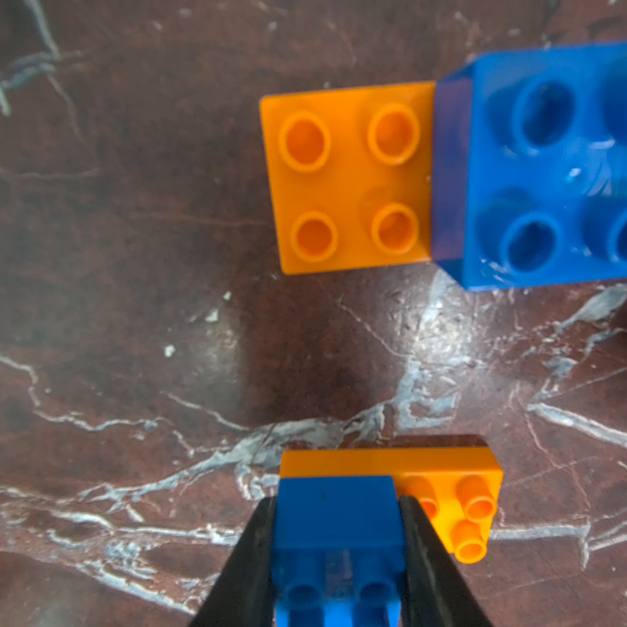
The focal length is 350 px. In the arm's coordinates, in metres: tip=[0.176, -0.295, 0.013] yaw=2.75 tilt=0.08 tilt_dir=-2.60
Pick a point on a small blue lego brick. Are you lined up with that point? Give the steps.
Small blue lego brick: pixel (337, 535)
Spot straight below the gripper: (335, 511)
Gap right in the picture ≈ 0.000 m
Gap up in the picture ≈ 0.009 m (measured in the arm's xy plane; from this camera angle, the point appears below the landing spot)
Picture right, in the arm's axes = (cos(yaw), sin(yaw)) = (cos(2.75), sin(2.75)) = (-0.924, 0.382)
Picture up, in the arm's axes = (-sin(yaw), cos(yaw)) = (-0.382, -0.924)
Move = gap right × picture right + gap up × picture up = 0.000 × (-0.924, 0.382) + 0.009 × (-0.382, -0.924) = (-0.003, -0.008) m
New position = tip + move = (0.176, -0.295) + (-0.003, -0.008) = (0.173, -0.303) m
Length of the move = √((-0.003)² + (-0.008)²) = 0.009 m
Lined up (within 0.02 m)? 0.009 < 0.02, so yes
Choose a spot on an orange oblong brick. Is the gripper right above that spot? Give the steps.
Orange oblong brick: pixel (448, 488)
Spot straight below the gripper: (335, 511)
Gap right in the picture ≈ 0.032 m
Gap up in the picture ≈ 0.003 m
Picture right, in the arm's axes = (cos(yaw), sin(yaw)) = (cos(2.75), sin(2.75)) = (-0.924, 0.382)
Picture up, in the arm's axes = (-sin(yaw), cos(yaw)) = (-0.382, -0.924)
Move = gap right × picture right + gap up × picture up = 0.032 × (-0.924, 0.382) + 0.003 × (-0.382, -0.924) = (-0.031, 0.009) m
New position = tip + move = (0.176, -0.295) + (-0.031, 0.009) = (0.145, -0.286) m
Length of the move = √((-0.031)² + 0.009²) = 0.032 m
Lined up (within 0.02 m)? 0.032 ≥ 0.02, so no
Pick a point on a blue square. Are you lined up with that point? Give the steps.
Blue square: pixel (564, 163)
Spot straight below the gripper: (335, 511)
Gap right in the picture ≈ 0.032 m
Gap up in the picture ≈ 0.082 m
Picture right, in the arm's axes = (cos(yaw), sin(yaw)) = (cos(2.75), sin(2.75)) = (-0.924, 0.382)
Picture up, in the arm's axes = (-sin(yaw), cos(yaw)) = (-0.382, -0.924)
Move = gap right × picture right + gap up × picture up = 0.032 × (-0.924, 0.382) + 0.082 × (-0.382, -0.924) = (-0.061, -0.064) m
New position = tip + move = (0.176, -0.295) + (-0.061, -0.064) = (0.115, -0.359) m
Length of the move = √((-0.061)² + (-0.064)²) = 0.088 m
Lined up (within 0.02 m)? 0.088 ≥ 0.02, so no
